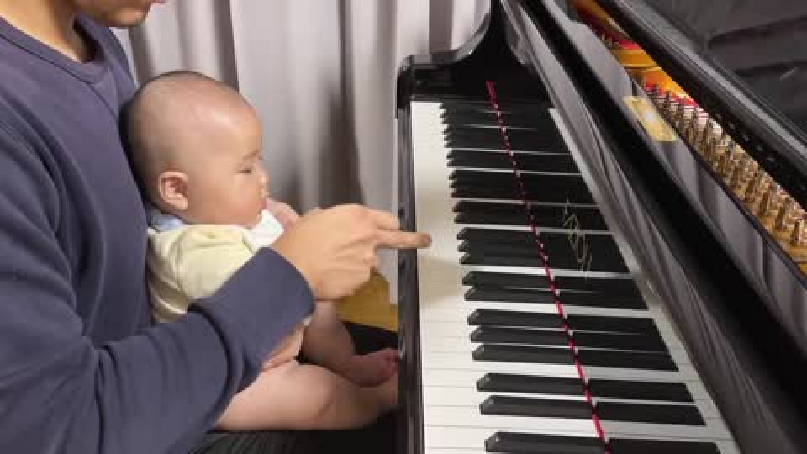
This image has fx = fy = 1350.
How far off is the gold piano plate from whoever took this picture?
(a) 1.02 m (b) 0.51 m (c) 0.72 m (d) 1.46 m

(d)

Would the baby go between two walls 0.08 m apart?
(a) No (b) Yes

(a)

Report the depth value at the baby.
(a) 3.11 m (b) 6.15 m (c) 0.80 m (d) 1.58 m

(d)

